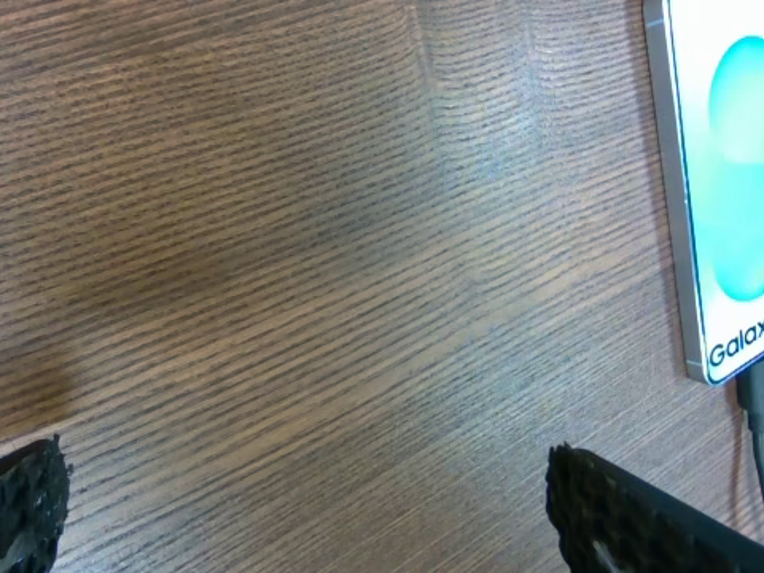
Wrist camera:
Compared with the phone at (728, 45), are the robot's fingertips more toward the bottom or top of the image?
The robot's fingertips are closer to the bottom edge than the phone at (728, 45).
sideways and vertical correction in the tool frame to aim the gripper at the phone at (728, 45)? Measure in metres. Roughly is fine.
Go 0.14 m to the right and 0.07 m up.
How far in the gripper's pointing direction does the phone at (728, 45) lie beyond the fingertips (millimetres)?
About 115 mm.
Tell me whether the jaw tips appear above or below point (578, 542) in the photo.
In the photo, the jaw tips are above point (578, 542).
